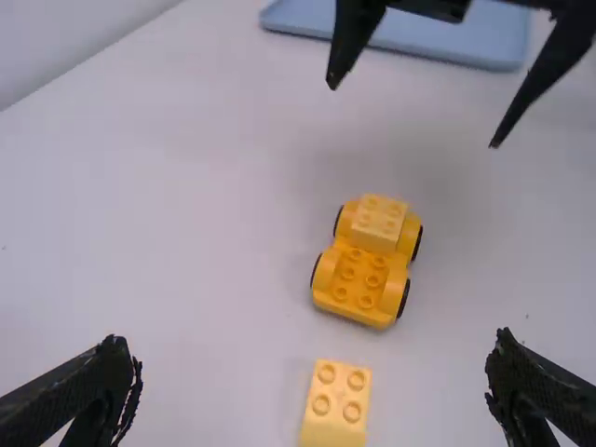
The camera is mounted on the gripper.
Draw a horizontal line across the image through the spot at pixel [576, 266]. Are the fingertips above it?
no
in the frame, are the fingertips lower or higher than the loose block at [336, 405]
higher
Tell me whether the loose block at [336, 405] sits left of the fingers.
no
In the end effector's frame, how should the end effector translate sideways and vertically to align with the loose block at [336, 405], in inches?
right: 0.6 inches, down: 3.5 inches
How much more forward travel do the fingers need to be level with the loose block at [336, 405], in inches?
2.2 inches
